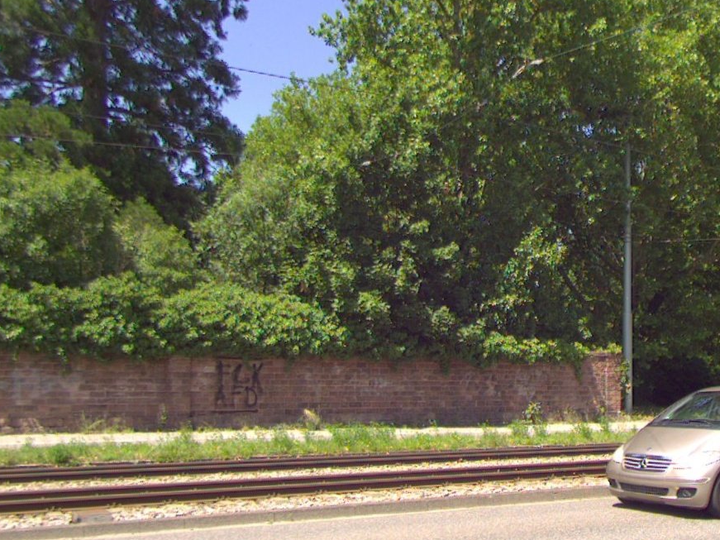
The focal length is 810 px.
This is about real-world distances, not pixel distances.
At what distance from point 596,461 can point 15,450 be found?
33.6 ft

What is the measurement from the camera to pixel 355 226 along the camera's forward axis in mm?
24016

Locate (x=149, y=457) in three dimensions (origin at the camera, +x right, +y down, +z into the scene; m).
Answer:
(-3.25, 2.81, 12.83)

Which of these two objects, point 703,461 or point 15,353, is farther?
point 15,353

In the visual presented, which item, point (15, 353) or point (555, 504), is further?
point (15, 353)

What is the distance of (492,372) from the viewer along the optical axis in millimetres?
25779

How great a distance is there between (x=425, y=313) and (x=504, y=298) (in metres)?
3.41

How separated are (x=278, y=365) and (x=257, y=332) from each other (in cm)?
128

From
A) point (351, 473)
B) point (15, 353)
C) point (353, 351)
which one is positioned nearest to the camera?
point (351, 473)

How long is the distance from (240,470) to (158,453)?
122 inches

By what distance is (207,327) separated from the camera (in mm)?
21845

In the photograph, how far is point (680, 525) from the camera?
7751 millimetres

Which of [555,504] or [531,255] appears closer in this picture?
[555,504]

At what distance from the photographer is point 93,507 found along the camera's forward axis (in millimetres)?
8778

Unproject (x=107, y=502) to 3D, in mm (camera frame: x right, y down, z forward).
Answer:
(-2743, 2438, 9000)

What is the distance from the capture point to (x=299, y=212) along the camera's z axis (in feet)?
83.1

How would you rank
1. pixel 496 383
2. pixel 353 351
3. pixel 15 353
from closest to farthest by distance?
pixel 15 353, pixel 353 351, pixel 496 383

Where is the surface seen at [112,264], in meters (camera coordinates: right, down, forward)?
(-6.48, -0.09, 22.52)

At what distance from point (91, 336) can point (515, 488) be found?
44.3 ft

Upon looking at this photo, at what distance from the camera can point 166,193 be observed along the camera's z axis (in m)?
30.2

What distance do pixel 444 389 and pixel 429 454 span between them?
1028cm

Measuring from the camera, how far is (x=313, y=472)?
10.7 metres

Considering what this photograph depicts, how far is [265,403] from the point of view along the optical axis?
2278cm
